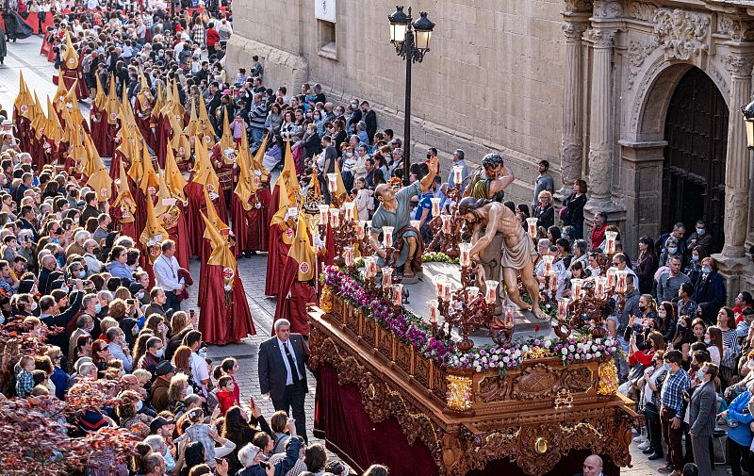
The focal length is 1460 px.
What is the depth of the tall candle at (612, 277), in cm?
1350.0
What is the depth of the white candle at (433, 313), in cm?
1366.4
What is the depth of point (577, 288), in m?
13.695
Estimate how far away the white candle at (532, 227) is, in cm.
1503.1
